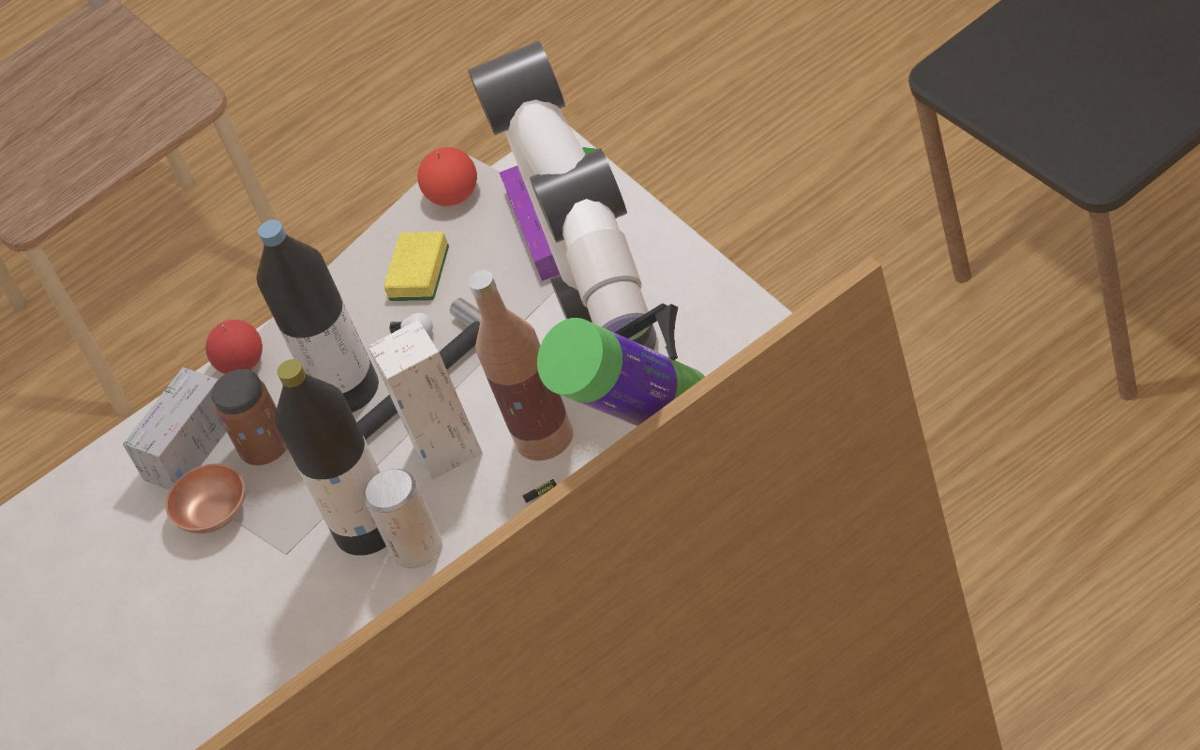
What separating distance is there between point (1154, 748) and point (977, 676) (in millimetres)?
326

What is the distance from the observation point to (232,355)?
381.8cm

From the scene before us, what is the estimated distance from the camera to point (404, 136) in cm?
532.3

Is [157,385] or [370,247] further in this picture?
[157,385]

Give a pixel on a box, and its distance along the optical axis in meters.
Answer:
(176, 430), 3.720 meters

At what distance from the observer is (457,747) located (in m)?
3.393

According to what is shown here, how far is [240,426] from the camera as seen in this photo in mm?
3686

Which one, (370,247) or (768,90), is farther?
(768,90)

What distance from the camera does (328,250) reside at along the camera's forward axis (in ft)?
16.991

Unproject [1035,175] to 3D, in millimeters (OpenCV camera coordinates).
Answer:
(639, -292, 4282)

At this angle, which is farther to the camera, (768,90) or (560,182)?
(768,90)

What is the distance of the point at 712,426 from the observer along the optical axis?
10.983 ft

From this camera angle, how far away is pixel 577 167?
3463 millimetres

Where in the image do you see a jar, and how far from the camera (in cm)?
(248, 416), 367.6 cm

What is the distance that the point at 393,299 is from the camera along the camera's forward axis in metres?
3.882

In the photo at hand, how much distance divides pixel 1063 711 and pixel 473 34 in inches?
75.17

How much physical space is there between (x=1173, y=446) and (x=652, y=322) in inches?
53.29

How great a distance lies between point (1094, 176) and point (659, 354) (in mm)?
1125

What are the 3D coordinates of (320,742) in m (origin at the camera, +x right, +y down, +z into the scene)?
(-0.311, 0.408, 3.241)
